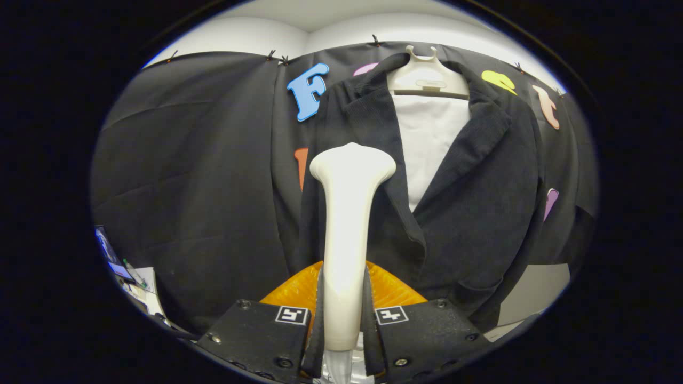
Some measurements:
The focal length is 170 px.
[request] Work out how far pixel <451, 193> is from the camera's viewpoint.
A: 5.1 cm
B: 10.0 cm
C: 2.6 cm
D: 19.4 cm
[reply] D
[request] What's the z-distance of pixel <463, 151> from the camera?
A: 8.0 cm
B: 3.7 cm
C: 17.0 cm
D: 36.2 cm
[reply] C
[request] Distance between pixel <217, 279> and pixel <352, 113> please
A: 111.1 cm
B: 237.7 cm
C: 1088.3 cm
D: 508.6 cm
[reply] A
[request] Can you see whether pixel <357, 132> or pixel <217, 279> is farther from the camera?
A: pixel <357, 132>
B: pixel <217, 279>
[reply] B
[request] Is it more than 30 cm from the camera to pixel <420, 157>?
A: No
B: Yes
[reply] A
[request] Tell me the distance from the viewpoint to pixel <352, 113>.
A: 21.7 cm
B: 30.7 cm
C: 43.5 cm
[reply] A
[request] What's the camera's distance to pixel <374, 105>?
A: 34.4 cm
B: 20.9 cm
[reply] B
